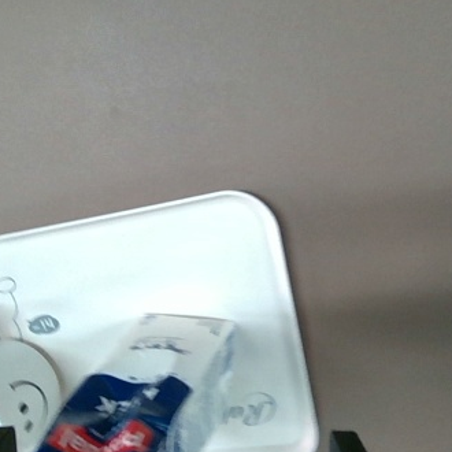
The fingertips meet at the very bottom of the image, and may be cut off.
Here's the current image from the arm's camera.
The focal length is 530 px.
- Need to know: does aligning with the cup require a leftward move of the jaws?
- Yes
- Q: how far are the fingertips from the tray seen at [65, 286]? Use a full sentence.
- Right now, the tray is 274 millimeters from the gripper tips.
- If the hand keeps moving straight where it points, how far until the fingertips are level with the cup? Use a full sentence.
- Along the gripper's pointing direction, the cup lies ahead of the fingertips by 207 millimeters.
